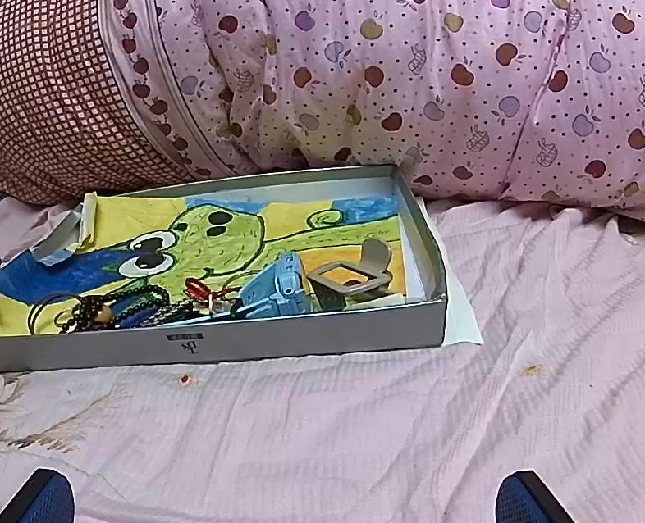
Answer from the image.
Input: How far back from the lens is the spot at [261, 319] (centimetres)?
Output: The spot at [261, 319] sits about 29.9 centimetres away.
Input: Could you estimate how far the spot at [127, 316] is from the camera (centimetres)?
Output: It's 35.6 centimetres away.
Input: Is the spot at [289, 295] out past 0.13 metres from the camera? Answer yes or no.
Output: yes
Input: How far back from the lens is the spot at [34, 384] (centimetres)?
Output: That's 30.3 centimetres.
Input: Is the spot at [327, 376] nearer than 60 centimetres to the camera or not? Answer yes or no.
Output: yes
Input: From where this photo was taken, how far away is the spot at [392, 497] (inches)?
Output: 8.2 inches from the camera.
